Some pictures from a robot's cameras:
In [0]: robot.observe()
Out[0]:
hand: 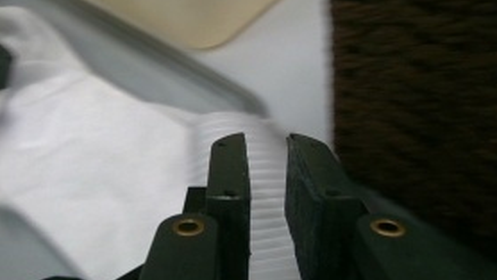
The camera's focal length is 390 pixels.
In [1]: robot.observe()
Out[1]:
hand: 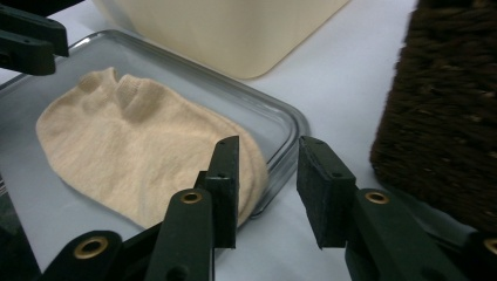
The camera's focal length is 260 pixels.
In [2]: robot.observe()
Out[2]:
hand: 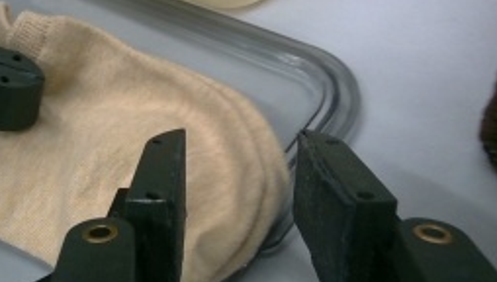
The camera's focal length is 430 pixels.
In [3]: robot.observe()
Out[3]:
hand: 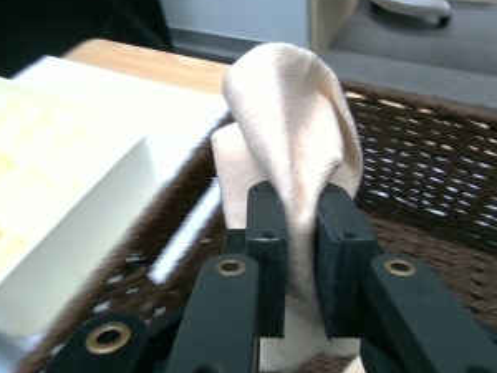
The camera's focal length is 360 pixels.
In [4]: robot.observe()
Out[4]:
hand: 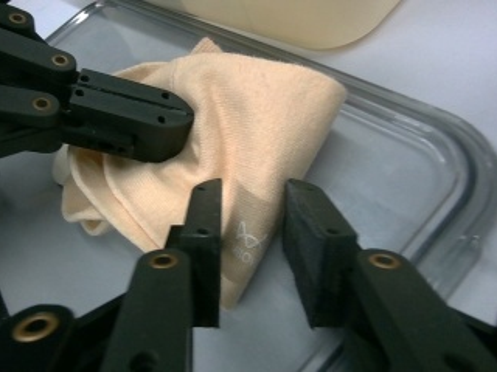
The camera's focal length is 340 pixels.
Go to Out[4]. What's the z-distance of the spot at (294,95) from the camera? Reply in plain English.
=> I'd say 9.6 cm.
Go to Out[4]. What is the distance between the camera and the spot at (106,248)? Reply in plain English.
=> 13.6 cm, roughly.
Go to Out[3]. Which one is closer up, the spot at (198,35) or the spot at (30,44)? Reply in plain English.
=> The spot at (30,44) is closest.
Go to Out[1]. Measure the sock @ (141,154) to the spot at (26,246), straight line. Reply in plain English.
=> ~8.5 cm
